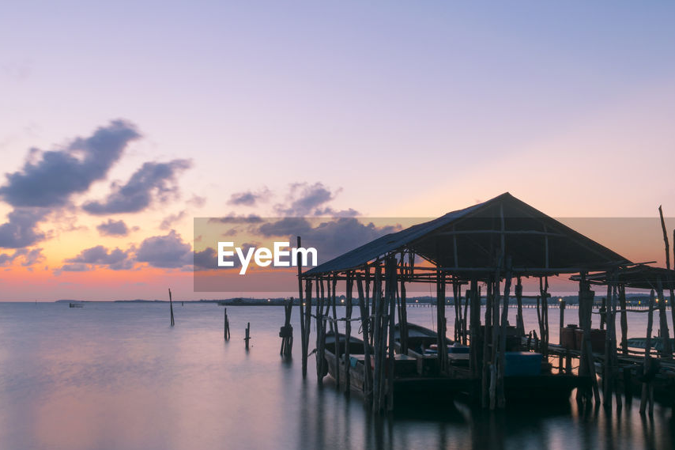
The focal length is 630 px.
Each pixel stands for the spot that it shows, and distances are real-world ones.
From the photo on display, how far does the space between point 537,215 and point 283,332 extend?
853 inches

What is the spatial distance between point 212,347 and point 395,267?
1230 inches

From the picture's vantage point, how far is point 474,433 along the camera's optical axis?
47.0ft

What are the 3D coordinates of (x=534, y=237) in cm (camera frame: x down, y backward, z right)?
(41, -1883, 596)

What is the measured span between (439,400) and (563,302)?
1866 cm

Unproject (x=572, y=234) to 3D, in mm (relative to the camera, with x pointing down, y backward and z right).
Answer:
(283, -17080, 6450)

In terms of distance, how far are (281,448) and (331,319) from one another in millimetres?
8314

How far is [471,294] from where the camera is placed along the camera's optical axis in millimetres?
20714

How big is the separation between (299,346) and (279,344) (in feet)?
5.53

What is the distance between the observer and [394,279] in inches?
643

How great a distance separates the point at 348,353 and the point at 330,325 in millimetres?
6387

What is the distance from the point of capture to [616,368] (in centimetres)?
1829

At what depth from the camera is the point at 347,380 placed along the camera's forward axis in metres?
20.4

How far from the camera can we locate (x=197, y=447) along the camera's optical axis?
47.3 ft

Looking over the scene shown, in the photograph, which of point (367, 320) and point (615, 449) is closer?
point (615, 449)

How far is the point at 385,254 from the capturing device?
1587cm

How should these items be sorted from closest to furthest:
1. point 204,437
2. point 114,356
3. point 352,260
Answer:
point 204,437 < point 352,260 < point 114,356

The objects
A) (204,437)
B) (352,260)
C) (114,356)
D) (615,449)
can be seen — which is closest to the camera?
(615,449)

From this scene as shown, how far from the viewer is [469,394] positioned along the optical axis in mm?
17599

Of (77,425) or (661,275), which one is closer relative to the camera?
(77,425)

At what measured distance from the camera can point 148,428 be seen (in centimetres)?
1664

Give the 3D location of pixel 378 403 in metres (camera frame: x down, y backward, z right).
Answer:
(4.69, -16.14, 1.09)

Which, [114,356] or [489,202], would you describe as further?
[114,356]
